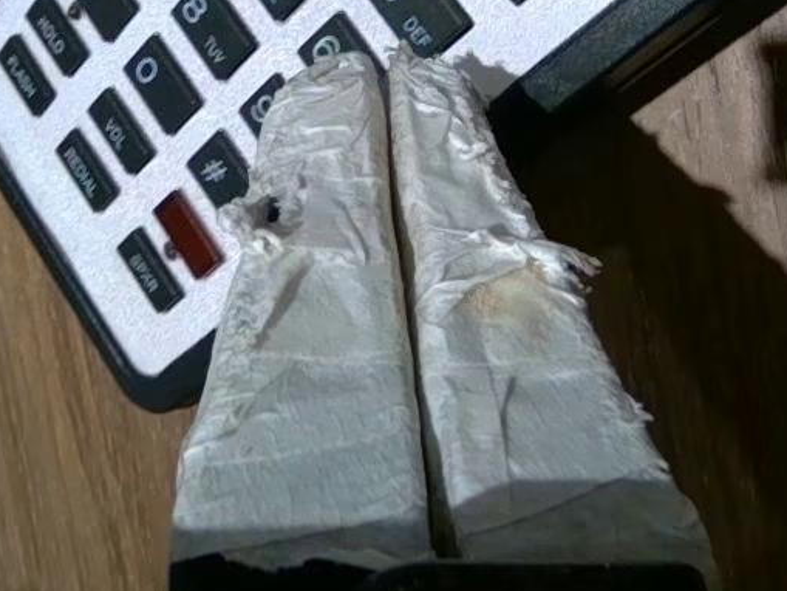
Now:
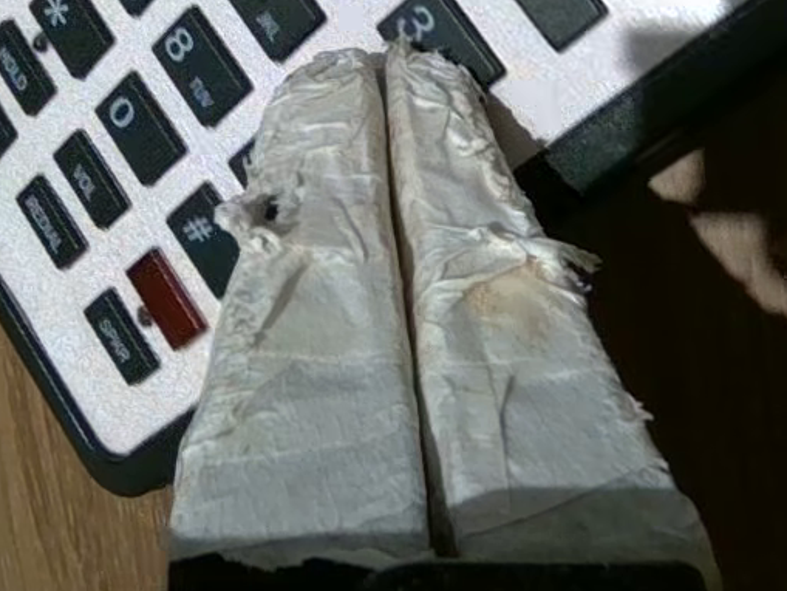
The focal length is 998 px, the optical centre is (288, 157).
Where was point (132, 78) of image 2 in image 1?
[155, 39]
